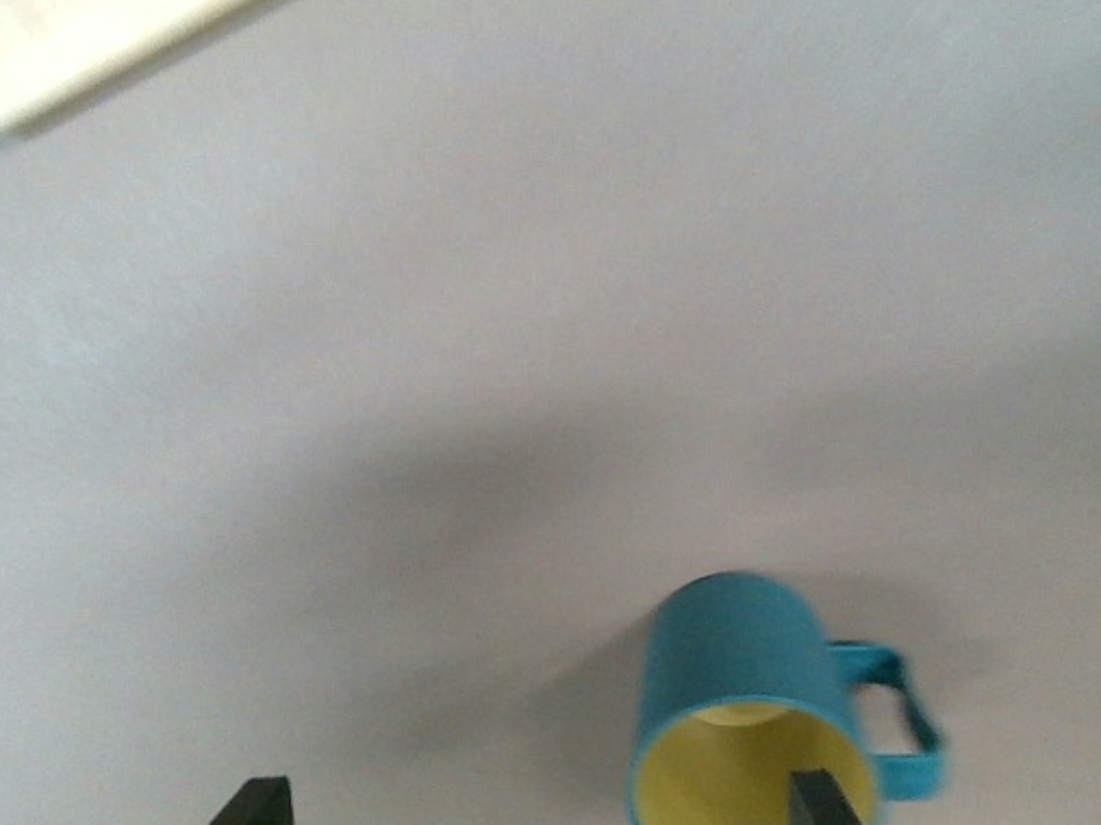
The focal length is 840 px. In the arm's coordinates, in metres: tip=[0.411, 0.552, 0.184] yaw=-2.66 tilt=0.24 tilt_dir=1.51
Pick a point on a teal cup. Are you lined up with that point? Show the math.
Teal cup: pixel (752, 728)
Where the gripper would land: (623, 490)
Error right in the picture: about 0.053 m
Error up in the picture: about -0.090 m
Picture right, in the arm's axes = (cos(yaw), sin(yaw)) = (cos(-2.66), sin(-2.66)) = (-0.886, -0.463)
Picture up, in the arm's axes = (-sin(yaw), cos(yaw)) = (0.463, -0.886)
Move = error right * picture right + error up * picture up = 0.053 * (-0.886, -0.463) + (-0.090) * (0.463, -0.886) = (-0.089, 0.055) m
Goal = tip + move = (0.411, 0.552) + (-0.089, 0.055) = (0.322, 0.607) m
Length of the move = sqrt((-0.089)^2 + 0.055^2) = 0.105 m
Lined up (within 0.02 m)? 0.105 >= 0.02, so no
